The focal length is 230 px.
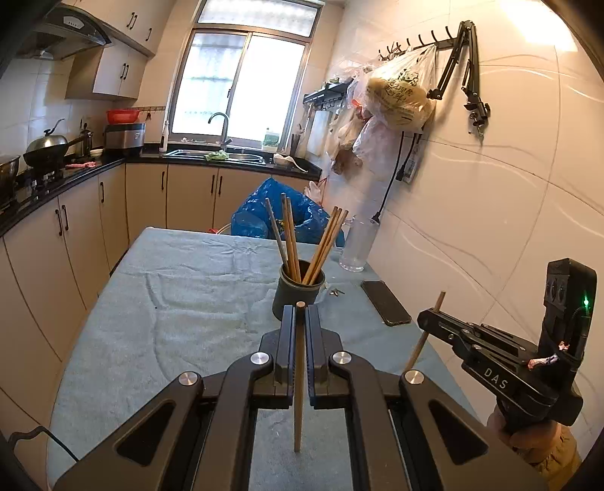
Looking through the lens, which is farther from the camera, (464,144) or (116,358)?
(464,144)

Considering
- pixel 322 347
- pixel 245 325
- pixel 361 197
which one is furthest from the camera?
pixel 361 197

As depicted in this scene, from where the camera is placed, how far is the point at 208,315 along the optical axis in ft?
1.287

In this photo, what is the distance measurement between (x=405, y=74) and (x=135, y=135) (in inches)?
63.97

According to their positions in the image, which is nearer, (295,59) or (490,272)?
(490,272)

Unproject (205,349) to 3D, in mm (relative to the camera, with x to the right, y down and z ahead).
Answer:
(-153, 156, 327)

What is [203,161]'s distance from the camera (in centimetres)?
136.7

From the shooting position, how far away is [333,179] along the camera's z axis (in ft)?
4.501

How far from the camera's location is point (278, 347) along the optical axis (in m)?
0.087

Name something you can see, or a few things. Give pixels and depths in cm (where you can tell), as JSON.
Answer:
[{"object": "wrinkled pale blue-green cloth", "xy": [181, 287], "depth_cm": 43.3}, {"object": "single light wooden chopstick", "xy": [299, 378]}]

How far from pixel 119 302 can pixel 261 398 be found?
43.3 cm

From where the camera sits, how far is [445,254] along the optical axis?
1.861ft

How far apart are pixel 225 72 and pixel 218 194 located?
4.112ft

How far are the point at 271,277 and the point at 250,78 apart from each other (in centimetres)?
200.0

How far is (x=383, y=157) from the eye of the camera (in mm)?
794

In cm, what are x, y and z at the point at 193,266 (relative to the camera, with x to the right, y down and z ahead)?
(-25.1, 3.6, 50.5)

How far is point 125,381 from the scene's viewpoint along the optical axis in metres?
0.220

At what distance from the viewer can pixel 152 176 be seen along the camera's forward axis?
131.5cm
